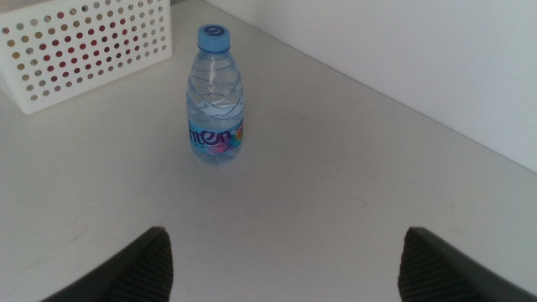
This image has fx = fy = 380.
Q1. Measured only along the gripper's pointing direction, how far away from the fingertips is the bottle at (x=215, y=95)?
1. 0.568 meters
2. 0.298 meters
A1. 2. 0.298 meters

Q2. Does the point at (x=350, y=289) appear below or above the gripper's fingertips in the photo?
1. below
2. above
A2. 1. below

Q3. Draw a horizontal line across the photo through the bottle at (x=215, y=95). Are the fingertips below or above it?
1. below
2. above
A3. 1. below

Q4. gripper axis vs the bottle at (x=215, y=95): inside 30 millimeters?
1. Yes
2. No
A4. 2. No

